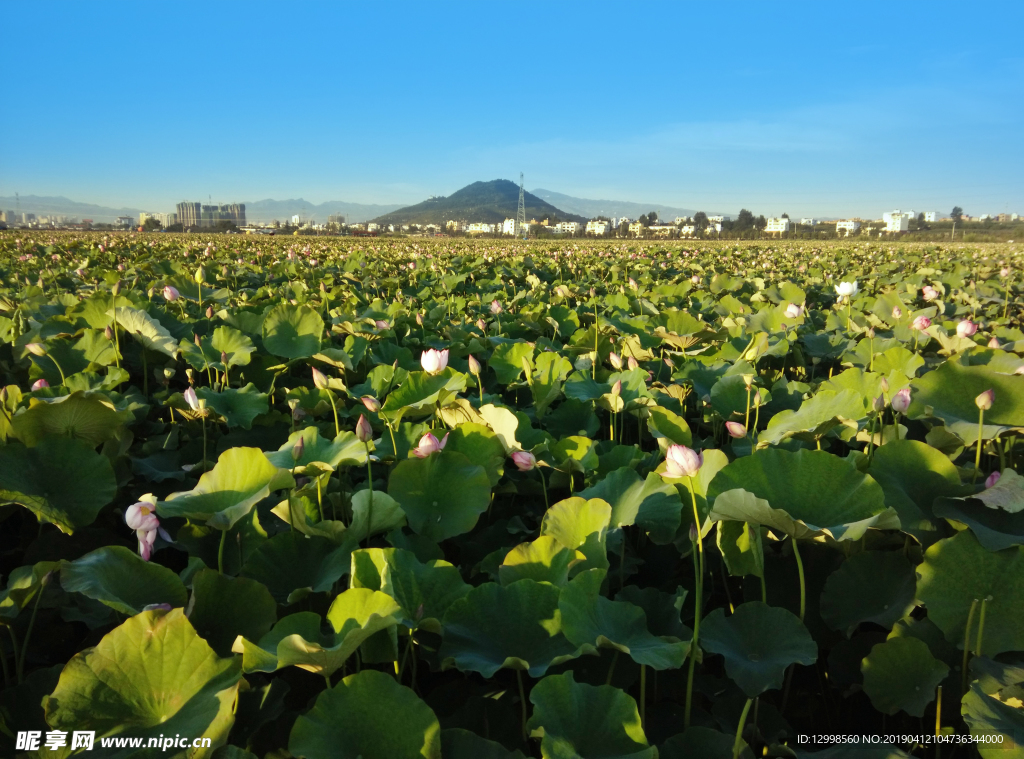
The camera sees the large round lotus leaf at pixel <147, 684> at a depth of 1.64 meters.
The range from the camera to the lotus stem at pixel <967, 644> is 1.87 meters.
The camera's distance to the green stem at pixel <801, 579> comes out to 1.98 meters.
Of the two, pixel <1, 489> and pixel <206, 605>, the farther is pixel <1, 489>.
